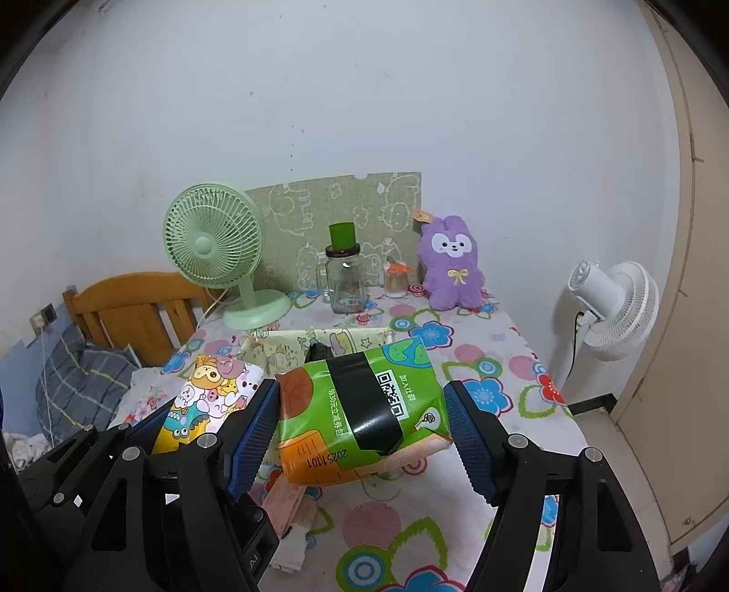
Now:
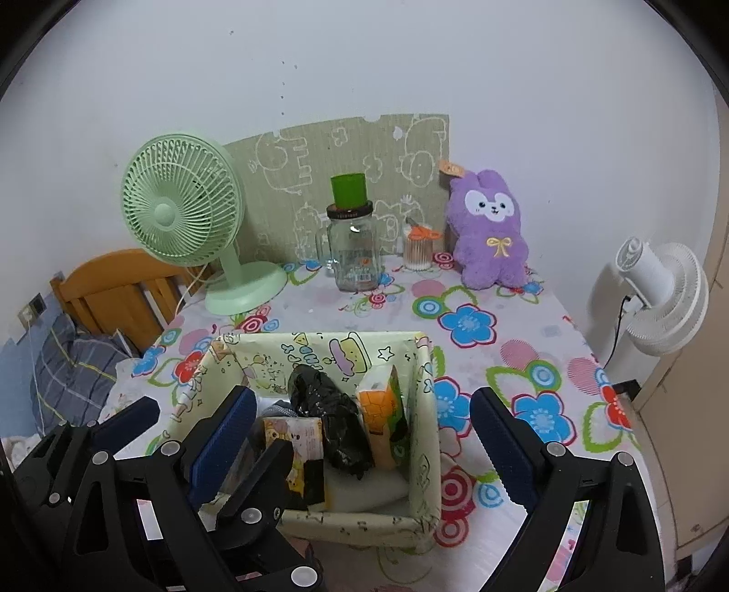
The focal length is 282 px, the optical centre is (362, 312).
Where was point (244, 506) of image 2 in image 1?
on the gripper
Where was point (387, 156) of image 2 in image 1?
[372, 207]
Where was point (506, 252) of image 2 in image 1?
[464, 280]
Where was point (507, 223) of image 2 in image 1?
[465, 258]
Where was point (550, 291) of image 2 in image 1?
[502, 310]
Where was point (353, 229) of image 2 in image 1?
[345, 265]
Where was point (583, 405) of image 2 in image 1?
[520, 386]
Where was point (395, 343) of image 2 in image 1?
[371, 335]
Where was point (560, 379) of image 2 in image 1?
[501, 369]
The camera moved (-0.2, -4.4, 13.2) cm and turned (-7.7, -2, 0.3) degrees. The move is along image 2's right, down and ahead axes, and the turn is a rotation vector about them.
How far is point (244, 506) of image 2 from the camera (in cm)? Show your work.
Match in image 1: it moves with the camera, so can't triangulate
Depth by eye: about 7.2 cm
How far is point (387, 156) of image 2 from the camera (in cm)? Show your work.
Match in image 1: (372, 207)
Lens distortion: too large to triangulate
Depth by eye: about 45.6 cm
